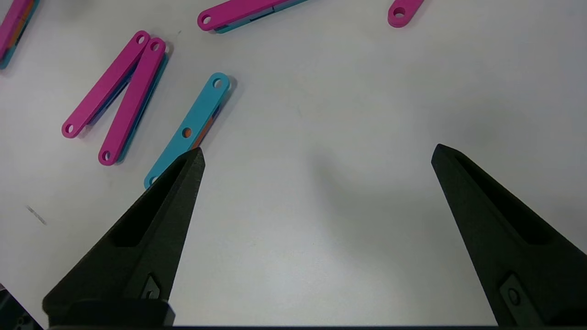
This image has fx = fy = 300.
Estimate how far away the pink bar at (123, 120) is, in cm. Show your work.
Real size ≈ 12.8 cm
Edge pixels: (104, 165), (159, 39)
Size in pixels = sqrt((159 - 104)^2 + (165 - 39)^2) = 137 px
Distance from the camera = focal length * real size / size in pixels = 300 * 12.8 / 137 = 28.0 cm
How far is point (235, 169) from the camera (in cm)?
24.9
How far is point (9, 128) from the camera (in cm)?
32.6
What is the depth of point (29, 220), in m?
0.297
